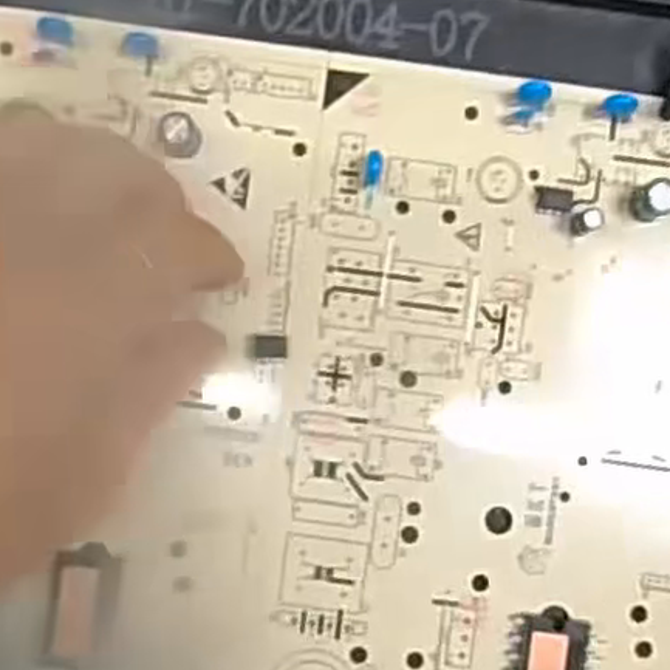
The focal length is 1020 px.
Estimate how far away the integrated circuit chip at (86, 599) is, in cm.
28.7
